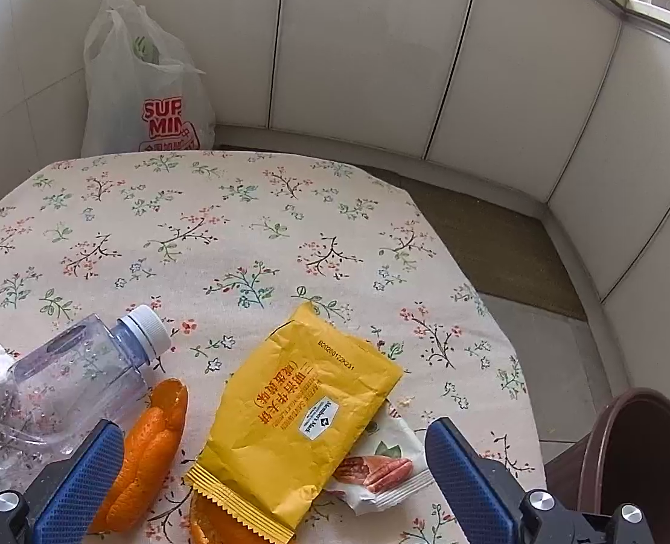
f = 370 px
From the viewpoint of this photo, point x=275, y=210 is 0.353 meters away.
From the viewpoint of this photo, point x=326, y=3 is 0.666 meters away.
From the viewpoint of this photo, point x=506, y=124 is 0.836 meters away.
